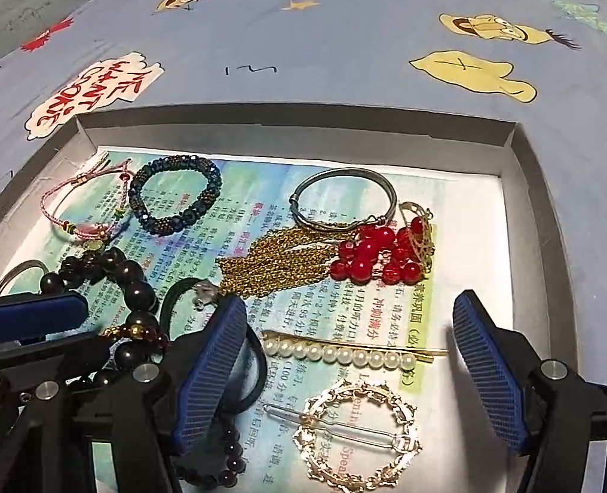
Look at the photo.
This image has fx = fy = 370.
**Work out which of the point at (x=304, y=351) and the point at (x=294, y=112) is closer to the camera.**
point at (x=304, y=351)

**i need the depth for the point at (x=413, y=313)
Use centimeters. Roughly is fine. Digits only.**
13

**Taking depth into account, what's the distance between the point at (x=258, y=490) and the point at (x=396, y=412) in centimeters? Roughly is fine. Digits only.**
5

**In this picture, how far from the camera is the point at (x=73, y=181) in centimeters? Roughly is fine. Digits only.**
22

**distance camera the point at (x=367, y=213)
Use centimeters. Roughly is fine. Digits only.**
17

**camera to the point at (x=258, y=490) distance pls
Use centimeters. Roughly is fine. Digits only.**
10

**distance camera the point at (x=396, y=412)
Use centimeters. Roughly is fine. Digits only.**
11

